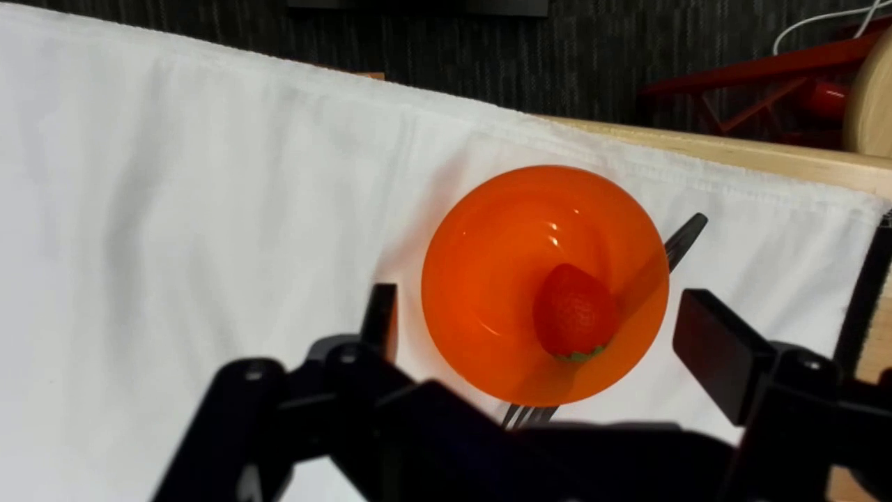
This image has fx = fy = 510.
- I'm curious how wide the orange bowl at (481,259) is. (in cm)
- 12 centimeters
